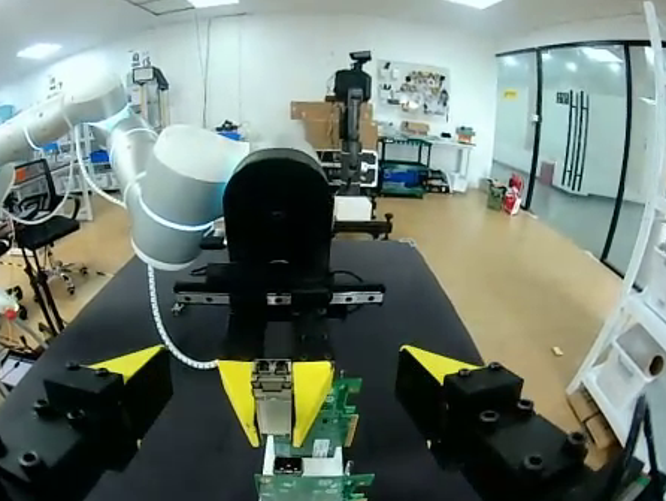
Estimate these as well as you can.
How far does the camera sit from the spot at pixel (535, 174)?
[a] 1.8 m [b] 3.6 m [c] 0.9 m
b
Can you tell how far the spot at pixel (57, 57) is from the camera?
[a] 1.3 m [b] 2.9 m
b
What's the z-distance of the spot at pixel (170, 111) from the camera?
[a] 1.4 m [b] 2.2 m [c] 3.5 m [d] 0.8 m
c
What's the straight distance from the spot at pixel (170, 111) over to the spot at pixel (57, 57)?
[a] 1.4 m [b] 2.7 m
b
